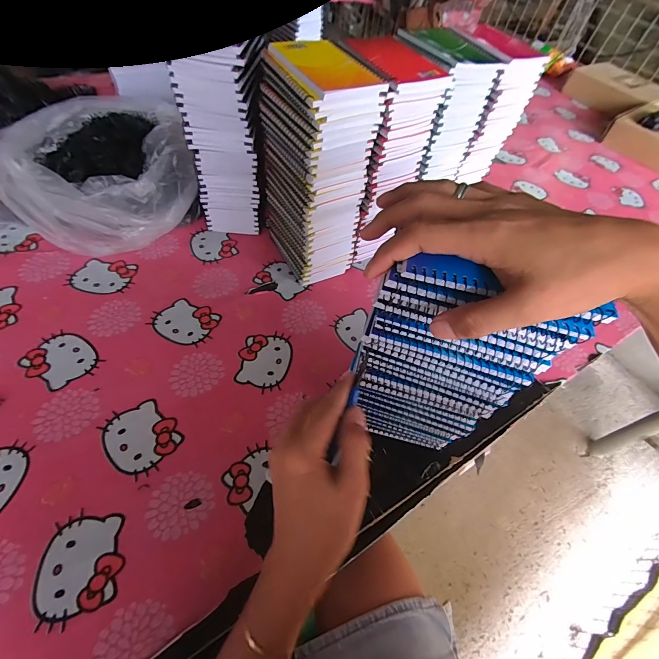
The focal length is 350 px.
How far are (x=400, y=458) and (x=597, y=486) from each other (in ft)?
4.714

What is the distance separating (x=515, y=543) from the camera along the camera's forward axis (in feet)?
4.026

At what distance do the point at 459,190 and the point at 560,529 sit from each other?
1516 mm

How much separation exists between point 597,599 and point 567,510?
263 mm

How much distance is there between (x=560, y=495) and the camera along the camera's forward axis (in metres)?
1.339

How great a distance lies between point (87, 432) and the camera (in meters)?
0.409

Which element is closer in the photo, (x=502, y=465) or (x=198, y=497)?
(x=198, y=497)

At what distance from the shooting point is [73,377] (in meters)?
0.448

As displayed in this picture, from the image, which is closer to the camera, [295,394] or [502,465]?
[295,394]

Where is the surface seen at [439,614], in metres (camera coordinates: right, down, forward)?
(0.155, 0.401, 0.498)

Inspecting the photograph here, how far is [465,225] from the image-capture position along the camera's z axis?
0.663ft

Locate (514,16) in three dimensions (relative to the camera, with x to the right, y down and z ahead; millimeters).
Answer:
(865, -1470, 1658)

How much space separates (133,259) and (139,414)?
27.9 cm

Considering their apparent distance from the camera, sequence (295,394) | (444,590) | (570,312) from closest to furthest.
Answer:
(570,312) < (295,394) < (444,590)

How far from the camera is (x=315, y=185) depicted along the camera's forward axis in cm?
44.1

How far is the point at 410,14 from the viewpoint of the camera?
6.166 ft

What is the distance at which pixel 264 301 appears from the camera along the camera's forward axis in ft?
1.799

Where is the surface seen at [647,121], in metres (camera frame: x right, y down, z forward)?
(0.859, -0.561, 0.955)

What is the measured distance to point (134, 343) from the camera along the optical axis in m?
0.487

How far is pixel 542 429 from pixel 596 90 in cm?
124.1

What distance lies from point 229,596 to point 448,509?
43.74 inches

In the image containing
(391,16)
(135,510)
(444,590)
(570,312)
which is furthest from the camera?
(391,16)

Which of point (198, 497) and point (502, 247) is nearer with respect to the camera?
point (502, 247)
